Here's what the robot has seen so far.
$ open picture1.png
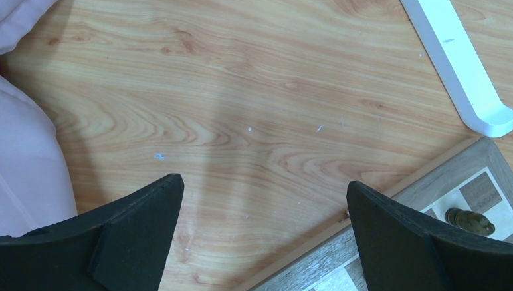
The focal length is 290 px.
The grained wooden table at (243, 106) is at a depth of 261 millimeters.
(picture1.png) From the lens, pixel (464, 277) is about 58 millimeters away.
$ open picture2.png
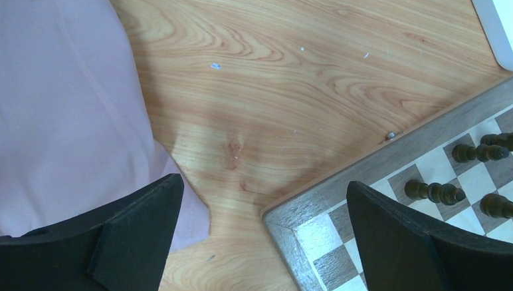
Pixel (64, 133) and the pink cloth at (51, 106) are 20 millimeters apart.
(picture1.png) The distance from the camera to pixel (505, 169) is 247 millimeters.
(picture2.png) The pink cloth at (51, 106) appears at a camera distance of 195 millimeters.
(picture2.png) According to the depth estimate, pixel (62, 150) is 193 millimeters from the camera.
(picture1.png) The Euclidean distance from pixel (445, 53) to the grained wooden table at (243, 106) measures 190 millimeters.
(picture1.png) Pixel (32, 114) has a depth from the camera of 215 millimeters.
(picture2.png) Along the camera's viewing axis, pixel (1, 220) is 169 millimeters out.
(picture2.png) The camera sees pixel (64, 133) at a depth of 196 millimeters.
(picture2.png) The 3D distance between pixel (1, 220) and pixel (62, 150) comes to 50 millimeters.
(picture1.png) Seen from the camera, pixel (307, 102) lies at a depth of 265 millimeters.
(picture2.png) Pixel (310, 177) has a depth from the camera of 268 millimeters.
